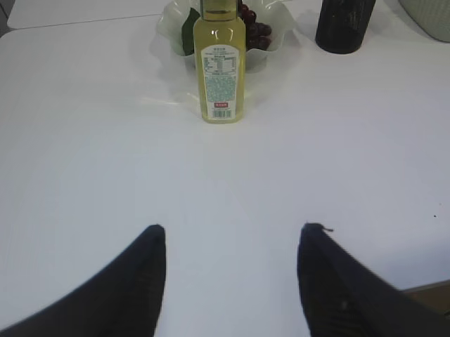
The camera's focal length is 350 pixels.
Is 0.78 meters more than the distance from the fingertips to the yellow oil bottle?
yes

